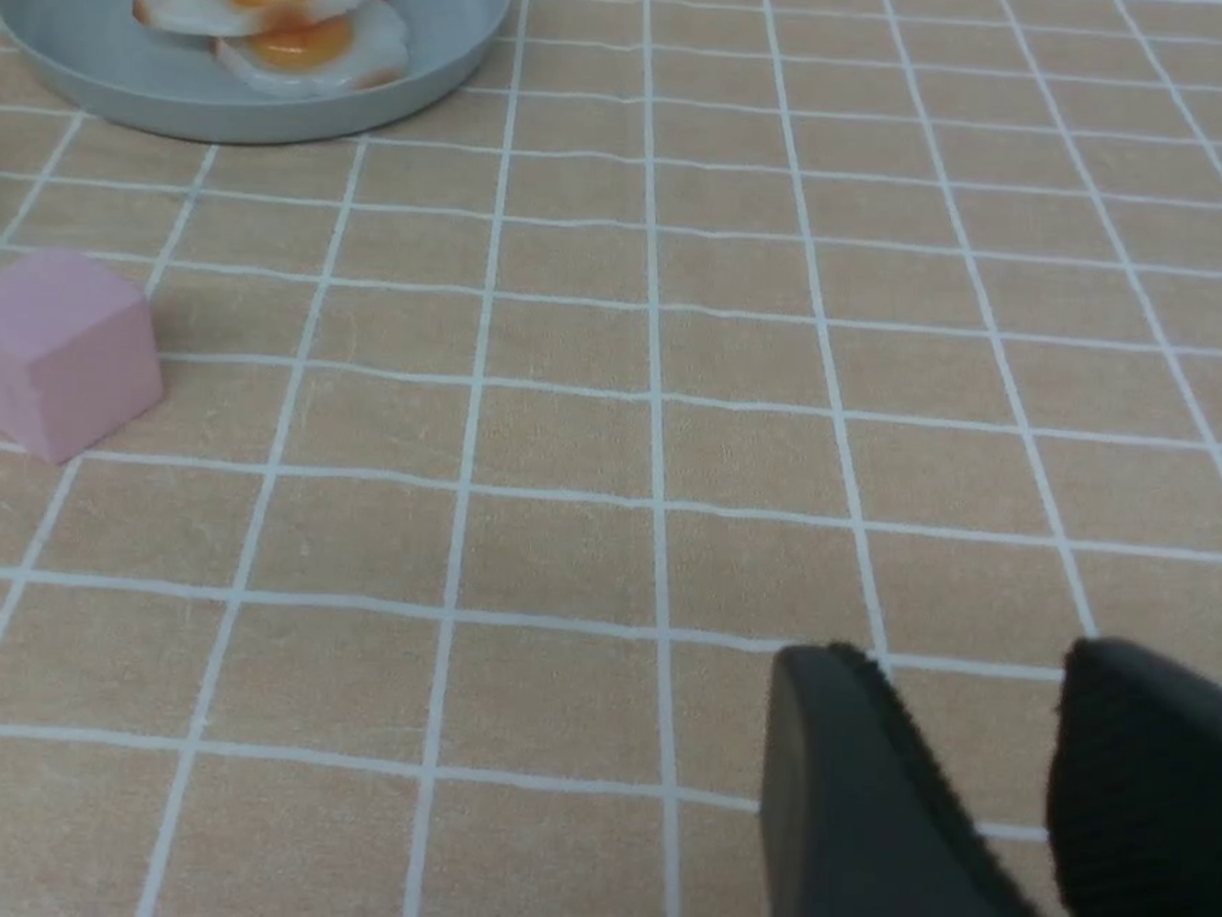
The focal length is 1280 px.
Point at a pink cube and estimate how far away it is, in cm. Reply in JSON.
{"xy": [50, 325], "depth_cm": 30.0}
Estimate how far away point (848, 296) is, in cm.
37.5
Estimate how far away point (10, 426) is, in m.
0.317
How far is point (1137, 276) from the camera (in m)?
0.387
